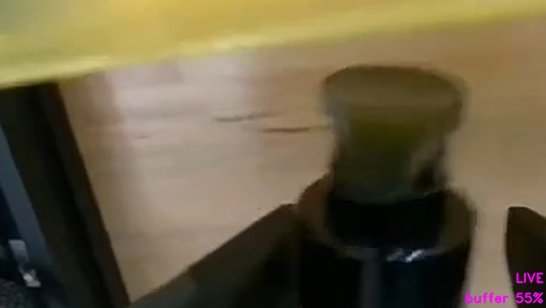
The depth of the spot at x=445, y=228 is 3.2 inches.
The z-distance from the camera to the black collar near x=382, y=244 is 3.1 inches.
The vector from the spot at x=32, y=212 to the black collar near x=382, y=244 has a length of 3.5 inches.
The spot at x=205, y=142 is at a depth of 5.1 inches.
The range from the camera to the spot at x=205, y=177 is 5.3 inches.
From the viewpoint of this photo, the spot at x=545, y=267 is 3.2 inches away.
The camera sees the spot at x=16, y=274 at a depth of 5.5 inches.
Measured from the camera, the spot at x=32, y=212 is 5.1 inches away.
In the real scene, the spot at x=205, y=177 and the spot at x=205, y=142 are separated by 0.4 inches, point to point.
